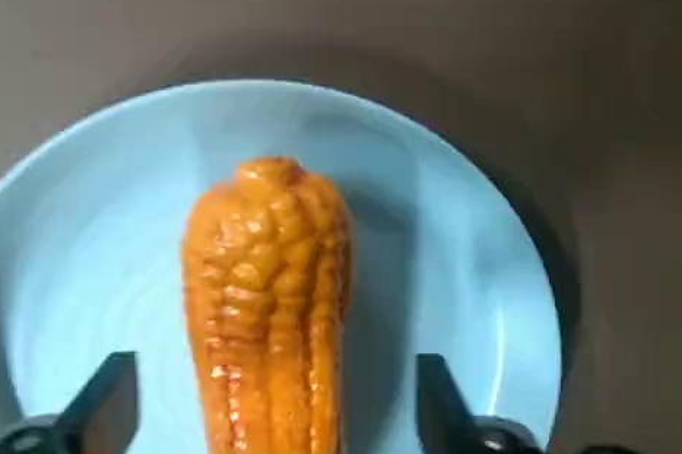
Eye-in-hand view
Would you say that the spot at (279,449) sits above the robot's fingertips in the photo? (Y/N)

N.

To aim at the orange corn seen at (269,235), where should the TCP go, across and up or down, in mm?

Approximately 1 mm to the left and 42 mm up.

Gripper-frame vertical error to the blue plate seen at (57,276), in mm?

For the arm to point straight at the blue plate seen at (57,276), its up/down shift in the tool frame is 20 mm up.

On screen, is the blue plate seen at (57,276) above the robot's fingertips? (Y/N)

Y.

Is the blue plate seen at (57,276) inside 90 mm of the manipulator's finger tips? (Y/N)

Y.

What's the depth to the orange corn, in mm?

I'd estimate 129 mm.

